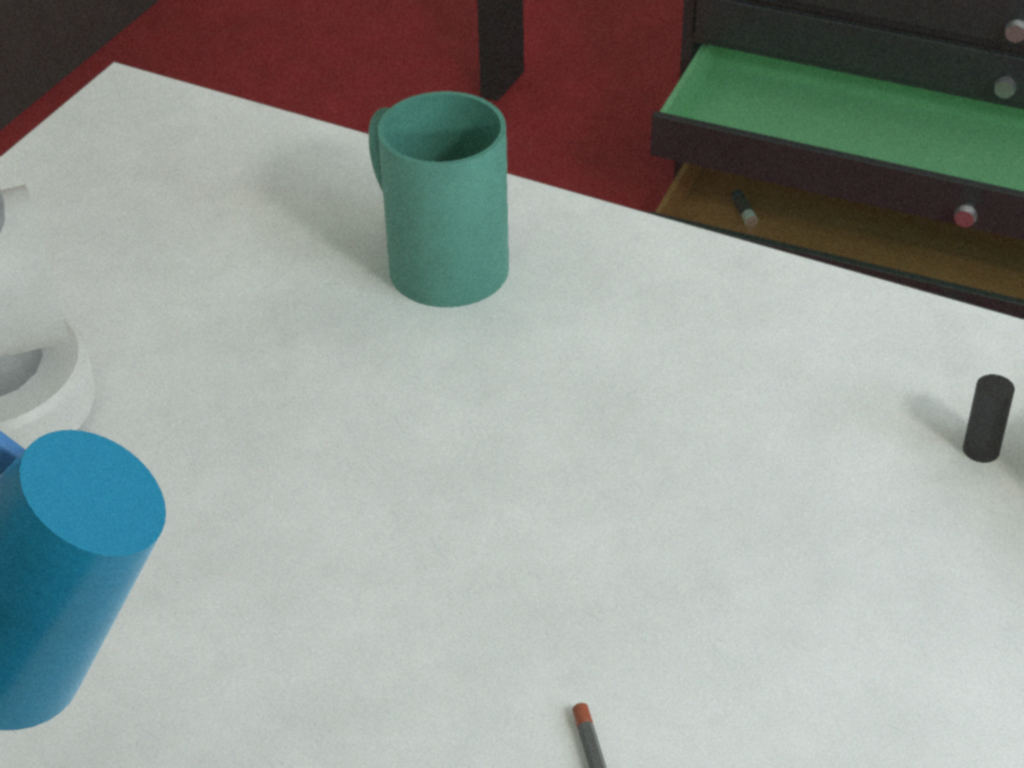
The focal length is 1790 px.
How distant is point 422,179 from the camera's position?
1034 millimetres

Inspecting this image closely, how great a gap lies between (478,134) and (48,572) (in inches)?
21.38

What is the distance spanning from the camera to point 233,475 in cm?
99.5

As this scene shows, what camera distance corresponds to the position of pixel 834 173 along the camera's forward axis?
7.413ft

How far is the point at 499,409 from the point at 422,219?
4.84 inches

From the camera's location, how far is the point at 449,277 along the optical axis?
3.550ft

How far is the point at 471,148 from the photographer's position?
110.1 cm

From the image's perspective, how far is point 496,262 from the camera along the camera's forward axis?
109.4 cm

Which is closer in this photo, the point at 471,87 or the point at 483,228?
the point at 483,228

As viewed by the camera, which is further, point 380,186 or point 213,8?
point 213,8

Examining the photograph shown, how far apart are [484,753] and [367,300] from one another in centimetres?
34.6

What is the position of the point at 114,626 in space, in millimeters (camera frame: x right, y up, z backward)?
(-204, -124, -917)

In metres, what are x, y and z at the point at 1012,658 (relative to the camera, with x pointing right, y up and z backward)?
(0.250, -0.137, -0.892)

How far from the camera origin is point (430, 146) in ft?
3.618

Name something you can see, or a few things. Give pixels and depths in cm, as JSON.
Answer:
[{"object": "mug", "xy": [443, 199], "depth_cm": 104.2}, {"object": "cylinder", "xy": [988, 418], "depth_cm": 97.0}]

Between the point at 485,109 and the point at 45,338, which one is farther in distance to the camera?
the point at 485,109

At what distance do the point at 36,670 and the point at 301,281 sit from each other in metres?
0.509

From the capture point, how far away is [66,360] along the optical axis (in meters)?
1.015
